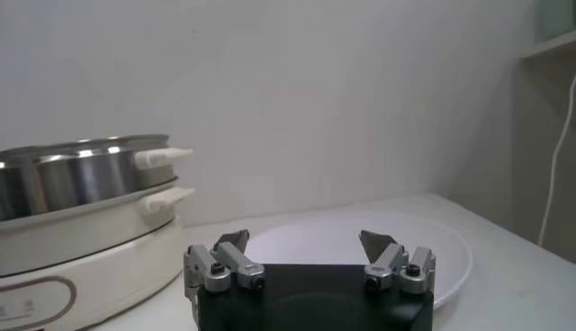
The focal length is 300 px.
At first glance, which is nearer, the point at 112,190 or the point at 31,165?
the point at 31,165

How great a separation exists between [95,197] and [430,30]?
0.691 meters

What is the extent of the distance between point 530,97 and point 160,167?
764 mm

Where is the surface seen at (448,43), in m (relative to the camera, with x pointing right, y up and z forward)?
(0.342, 0.268, 0.636)

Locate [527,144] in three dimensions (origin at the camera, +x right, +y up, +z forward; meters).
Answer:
(0.534, 0.051, 0.659)

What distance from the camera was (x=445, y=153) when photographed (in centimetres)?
67.3

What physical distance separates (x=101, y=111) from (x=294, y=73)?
0.486 meters

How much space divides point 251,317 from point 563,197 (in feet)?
2.725

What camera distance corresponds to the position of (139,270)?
383 millimetres

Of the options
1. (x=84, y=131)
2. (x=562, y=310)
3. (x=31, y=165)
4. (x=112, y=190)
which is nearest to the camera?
(x=562, y=310)

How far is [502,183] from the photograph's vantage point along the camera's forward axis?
0.676m

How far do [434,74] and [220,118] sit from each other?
497 millimetres

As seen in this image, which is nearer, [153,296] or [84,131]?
[153,296]

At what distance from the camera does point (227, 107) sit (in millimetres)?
697

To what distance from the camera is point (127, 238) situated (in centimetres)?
37.3

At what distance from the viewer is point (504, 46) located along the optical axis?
0.630 metres

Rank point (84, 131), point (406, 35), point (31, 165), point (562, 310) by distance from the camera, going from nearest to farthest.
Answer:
point (562, 310) < point (31, 165) < point (406, 35) < point (84, 131)

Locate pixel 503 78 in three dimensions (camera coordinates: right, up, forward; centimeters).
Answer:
(46.6, 19.3, 64.1)

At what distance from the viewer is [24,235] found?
31.2cm

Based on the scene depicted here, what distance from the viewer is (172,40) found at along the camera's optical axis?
68.7 cm

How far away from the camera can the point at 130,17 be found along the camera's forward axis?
26.97 inches

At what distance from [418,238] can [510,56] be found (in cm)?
50.0

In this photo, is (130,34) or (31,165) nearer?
(31,165)
